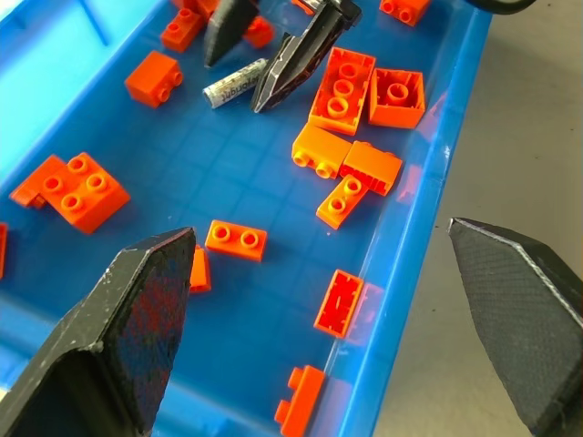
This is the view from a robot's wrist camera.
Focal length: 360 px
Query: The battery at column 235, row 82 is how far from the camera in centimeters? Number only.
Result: 22.8
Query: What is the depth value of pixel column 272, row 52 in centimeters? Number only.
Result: 25.2
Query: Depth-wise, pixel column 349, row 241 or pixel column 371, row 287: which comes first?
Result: pixel column 371, row 287
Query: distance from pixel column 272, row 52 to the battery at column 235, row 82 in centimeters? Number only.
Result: 4.4
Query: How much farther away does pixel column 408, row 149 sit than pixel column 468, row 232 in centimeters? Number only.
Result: 12.6
